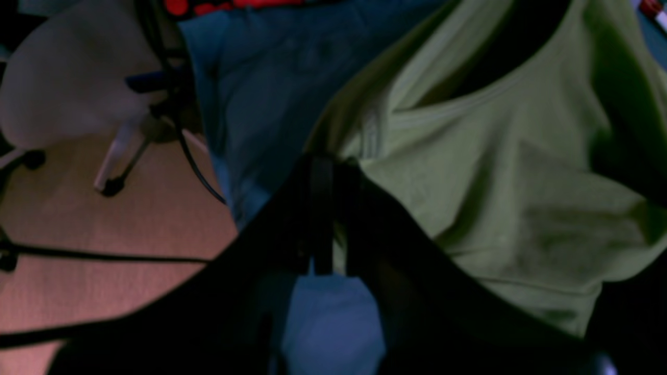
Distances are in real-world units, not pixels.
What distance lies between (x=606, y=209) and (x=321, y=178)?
0.224 metres

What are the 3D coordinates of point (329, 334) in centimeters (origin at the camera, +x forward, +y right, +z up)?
(19.7, -0.3, -10.1)

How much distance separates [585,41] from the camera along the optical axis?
0.214m

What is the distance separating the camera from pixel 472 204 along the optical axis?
0.627 ft

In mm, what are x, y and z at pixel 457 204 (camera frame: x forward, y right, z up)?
(191, 82, -11)

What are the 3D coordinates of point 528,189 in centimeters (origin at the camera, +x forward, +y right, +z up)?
(20.2, 13.8, -0.1)

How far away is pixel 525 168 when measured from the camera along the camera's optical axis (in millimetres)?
203

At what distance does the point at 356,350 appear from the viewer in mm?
196

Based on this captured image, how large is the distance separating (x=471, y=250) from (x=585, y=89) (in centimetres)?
15.6

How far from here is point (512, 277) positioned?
0.191 meters

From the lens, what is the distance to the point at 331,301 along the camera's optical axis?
0.200 m

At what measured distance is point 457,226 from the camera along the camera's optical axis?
18.9 centimetres

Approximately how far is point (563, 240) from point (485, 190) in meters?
0.066

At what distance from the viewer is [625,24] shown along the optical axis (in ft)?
0.669

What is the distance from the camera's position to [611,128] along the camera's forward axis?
0.216m

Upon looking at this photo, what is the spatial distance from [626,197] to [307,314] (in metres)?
0.242

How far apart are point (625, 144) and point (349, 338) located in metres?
0.253

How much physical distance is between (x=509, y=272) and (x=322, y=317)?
0.131 metres
